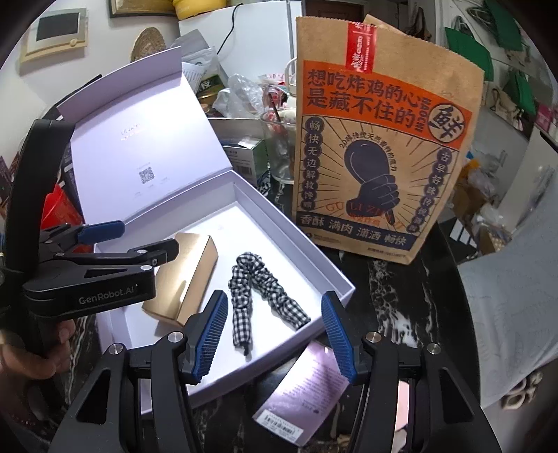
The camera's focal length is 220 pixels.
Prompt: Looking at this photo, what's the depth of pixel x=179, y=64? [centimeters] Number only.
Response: 24.7

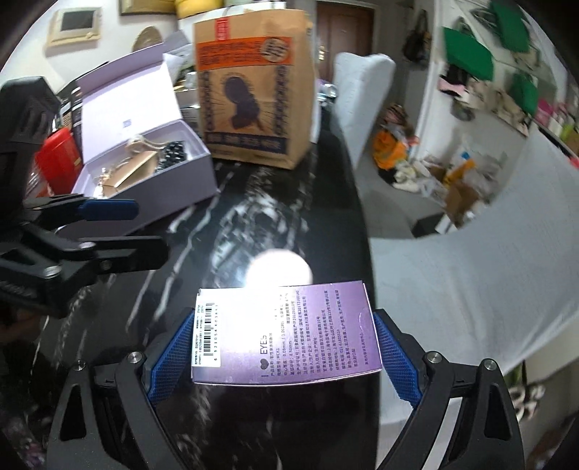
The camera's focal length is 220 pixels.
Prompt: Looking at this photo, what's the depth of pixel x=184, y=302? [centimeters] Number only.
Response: 17.8

